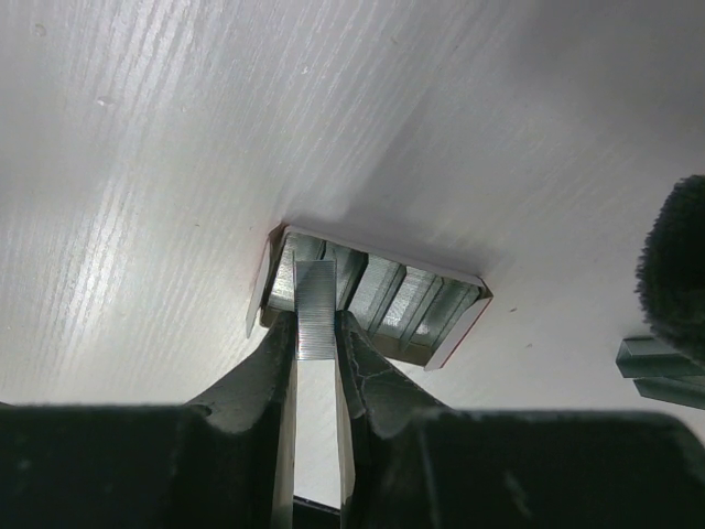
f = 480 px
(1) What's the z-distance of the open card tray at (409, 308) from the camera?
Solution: About 167 millimeters from the camera.
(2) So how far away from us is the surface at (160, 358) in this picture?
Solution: Approximately 192 millimeters.
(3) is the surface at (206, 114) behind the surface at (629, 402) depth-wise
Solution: No
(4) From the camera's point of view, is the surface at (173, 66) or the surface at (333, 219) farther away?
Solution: My answer is the surface at (333, 219).
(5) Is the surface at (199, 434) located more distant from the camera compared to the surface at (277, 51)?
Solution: No
